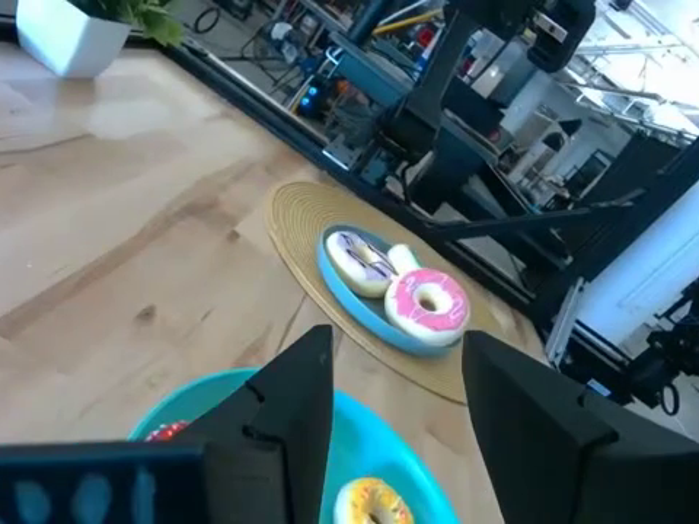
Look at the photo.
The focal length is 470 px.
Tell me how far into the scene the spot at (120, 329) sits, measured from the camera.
roughly 0.273 m
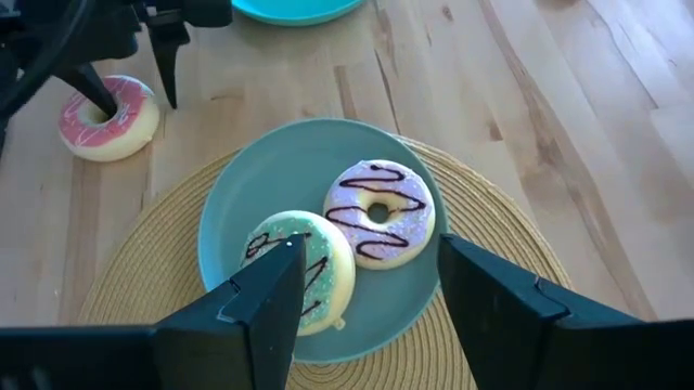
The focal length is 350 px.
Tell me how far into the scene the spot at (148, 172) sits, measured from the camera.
roughly 0.309 m
